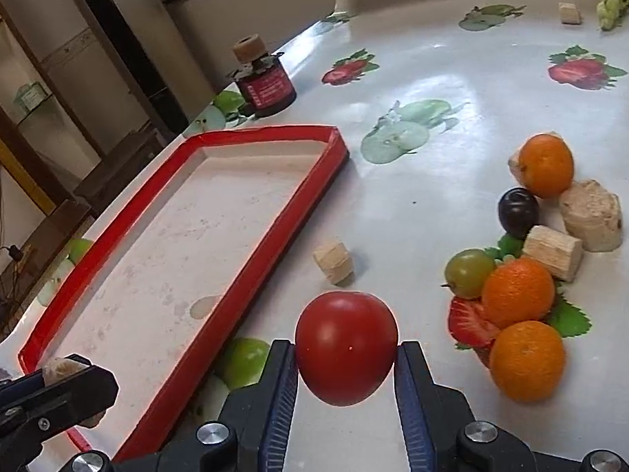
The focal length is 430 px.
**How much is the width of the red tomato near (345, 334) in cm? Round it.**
3 cm

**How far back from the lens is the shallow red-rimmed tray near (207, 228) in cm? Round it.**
35 cm

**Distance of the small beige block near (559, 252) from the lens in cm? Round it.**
19 cm

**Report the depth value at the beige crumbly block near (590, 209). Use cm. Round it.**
19 cm

